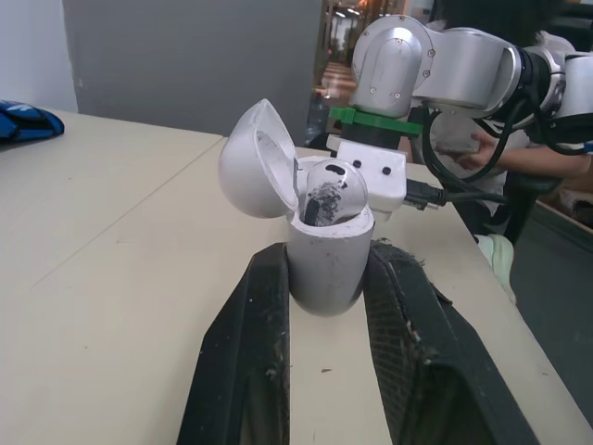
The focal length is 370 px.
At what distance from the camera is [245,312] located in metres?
0.07

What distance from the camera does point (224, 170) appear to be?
79 millimetres

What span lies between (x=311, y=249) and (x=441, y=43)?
237mm

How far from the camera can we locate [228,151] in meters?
0.08

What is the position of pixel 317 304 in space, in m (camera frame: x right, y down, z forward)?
(0.005, 0.020, 0.086)

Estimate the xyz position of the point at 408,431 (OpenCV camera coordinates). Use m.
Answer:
(0.021, 0.039, 0.066)

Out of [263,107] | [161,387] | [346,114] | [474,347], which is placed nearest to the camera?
[474,347]

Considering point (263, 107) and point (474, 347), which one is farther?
point (263, 107)

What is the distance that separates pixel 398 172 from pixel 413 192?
4.2 cm

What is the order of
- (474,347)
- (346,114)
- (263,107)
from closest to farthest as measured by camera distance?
(474,347) < (263,107) < (346,114)

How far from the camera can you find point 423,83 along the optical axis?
25.7 cm

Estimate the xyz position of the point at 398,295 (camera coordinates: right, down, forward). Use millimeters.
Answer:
(20, 14, 68)

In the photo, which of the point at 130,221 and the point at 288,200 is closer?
the point at 288,200

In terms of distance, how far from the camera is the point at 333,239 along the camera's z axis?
7.5cm

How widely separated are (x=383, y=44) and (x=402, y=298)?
9.01 inches

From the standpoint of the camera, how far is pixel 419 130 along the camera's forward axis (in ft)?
0.89

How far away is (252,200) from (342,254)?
0.02 metres

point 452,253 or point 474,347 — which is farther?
point 452,253

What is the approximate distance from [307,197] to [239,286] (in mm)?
24

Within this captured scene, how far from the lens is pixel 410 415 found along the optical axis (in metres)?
0.06

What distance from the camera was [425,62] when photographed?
253 mm

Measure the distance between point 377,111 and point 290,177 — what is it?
0.650 ft

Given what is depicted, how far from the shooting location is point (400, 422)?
0.218ft
